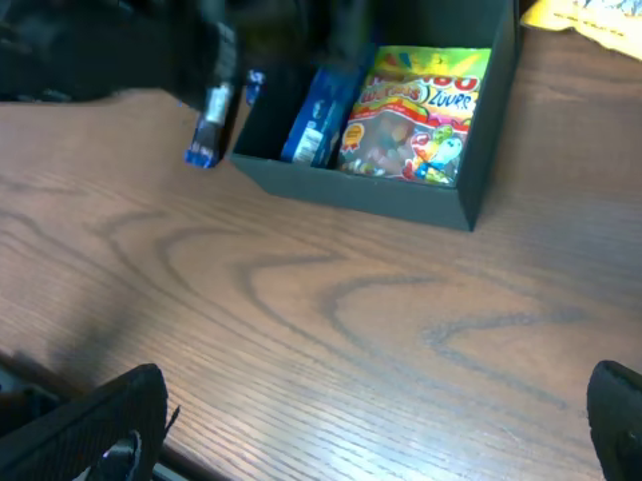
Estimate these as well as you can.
The blue packet at x=337, y=84 is on the left or the right of the end effector? Tell me briefly.
Left, that's it.

What about the yellow packet at x=619, y=22, within 700mm of the jaw tips? True or false?
True

Is the blue packet at x=337, y=84 beyond where the jaws end up after a 600mm advance along their pointing direction? True or false?
False

